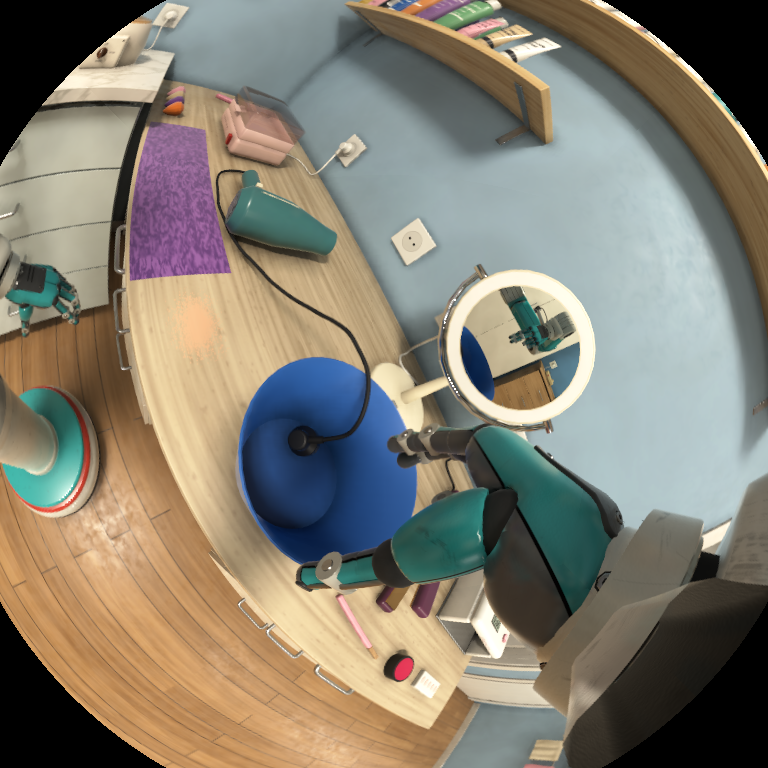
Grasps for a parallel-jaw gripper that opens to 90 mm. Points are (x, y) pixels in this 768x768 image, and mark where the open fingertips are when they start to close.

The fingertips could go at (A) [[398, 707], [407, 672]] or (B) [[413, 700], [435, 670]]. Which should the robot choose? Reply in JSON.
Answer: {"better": "B", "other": "misses"}

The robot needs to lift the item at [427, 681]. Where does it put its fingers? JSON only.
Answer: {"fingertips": [[415, 696], [431, 672]]}

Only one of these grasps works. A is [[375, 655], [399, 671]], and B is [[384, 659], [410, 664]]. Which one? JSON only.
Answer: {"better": "B", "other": "finger_hits_object"}

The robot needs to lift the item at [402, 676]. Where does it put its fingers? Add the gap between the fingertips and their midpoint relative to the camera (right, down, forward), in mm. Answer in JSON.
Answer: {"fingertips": [[386, 683], [405, 649]], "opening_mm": 72, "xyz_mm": [19, 442, 246]}

